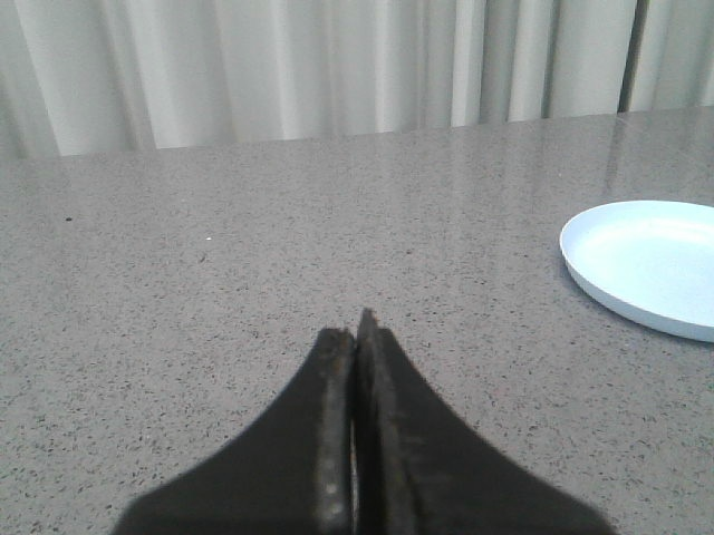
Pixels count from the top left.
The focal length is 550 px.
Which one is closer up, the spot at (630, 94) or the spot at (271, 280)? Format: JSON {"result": "spot at (271, 280)"}
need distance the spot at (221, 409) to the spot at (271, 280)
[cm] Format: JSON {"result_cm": 13.9}
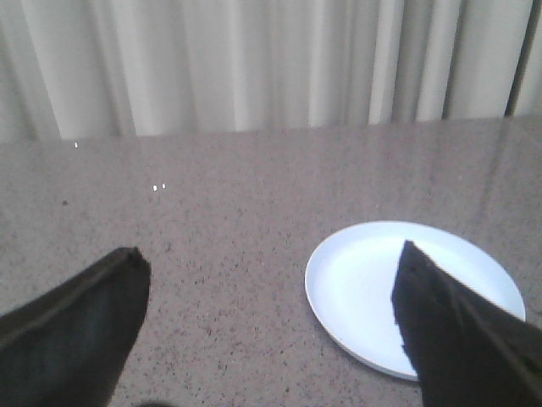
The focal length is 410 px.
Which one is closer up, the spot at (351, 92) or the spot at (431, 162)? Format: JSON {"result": "spot at (431, 162)"}
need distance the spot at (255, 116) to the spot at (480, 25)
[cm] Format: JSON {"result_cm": 39.6}
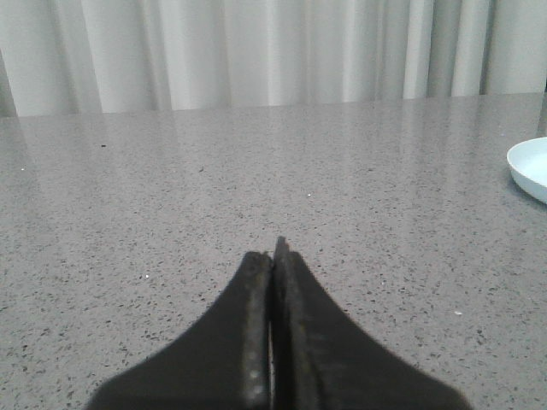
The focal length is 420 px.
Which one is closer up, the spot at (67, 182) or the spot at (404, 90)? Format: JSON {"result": "spot at (67, 182)"}
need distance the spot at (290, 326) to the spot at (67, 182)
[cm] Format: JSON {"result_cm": 42.1}
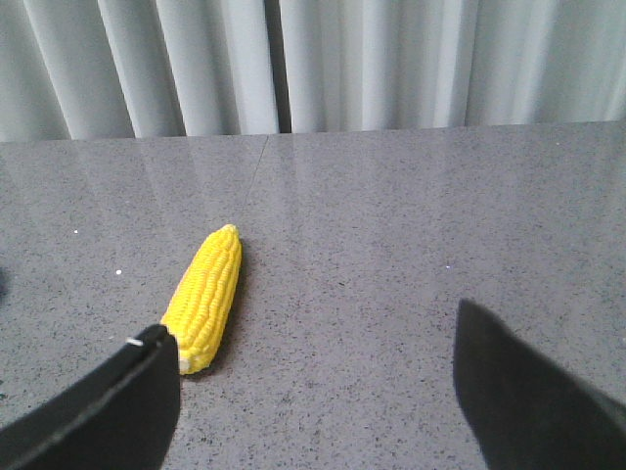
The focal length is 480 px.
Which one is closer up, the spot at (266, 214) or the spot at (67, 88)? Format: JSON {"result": "spot at (266, 214)"}
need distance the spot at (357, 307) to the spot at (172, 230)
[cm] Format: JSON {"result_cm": 24.4}
